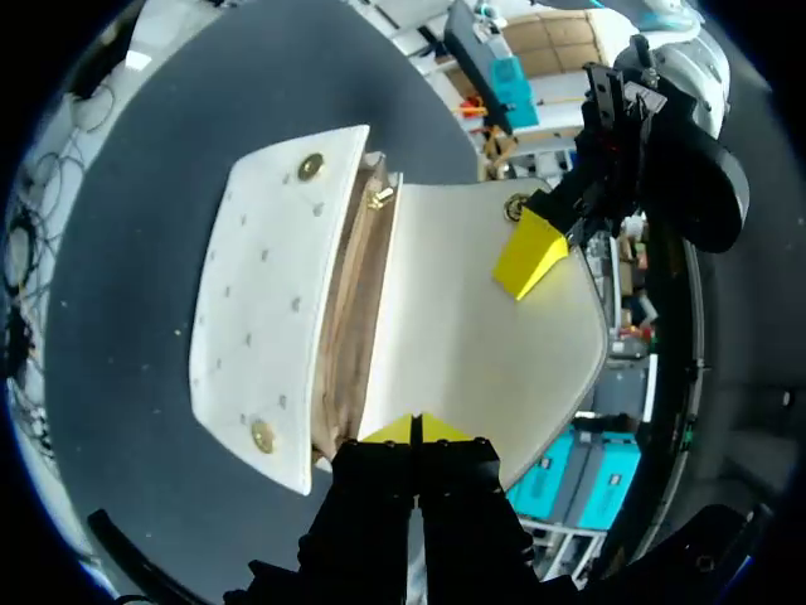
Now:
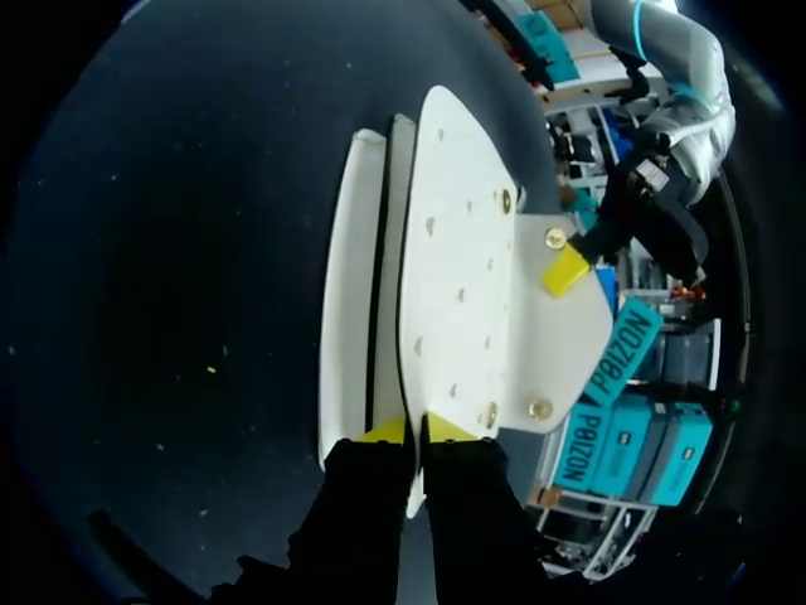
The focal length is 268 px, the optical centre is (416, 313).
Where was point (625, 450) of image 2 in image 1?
[546, 474]
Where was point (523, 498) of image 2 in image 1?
hidden
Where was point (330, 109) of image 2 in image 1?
hidden
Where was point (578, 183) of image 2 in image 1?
hidden
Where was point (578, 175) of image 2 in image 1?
hidden
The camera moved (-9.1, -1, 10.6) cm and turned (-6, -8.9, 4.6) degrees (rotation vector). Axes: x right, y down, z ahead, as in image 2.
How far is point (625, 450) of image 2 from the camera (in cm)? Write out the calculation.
Match in image 1: (546, 474)
Lens distortion: too large to triangulate
Depth ≈ 62.0 cm
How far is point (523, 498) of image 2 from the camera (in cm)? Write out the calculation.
Match in image 1: hidden, so can't triangulate
Depth ≈ 43.9 cm
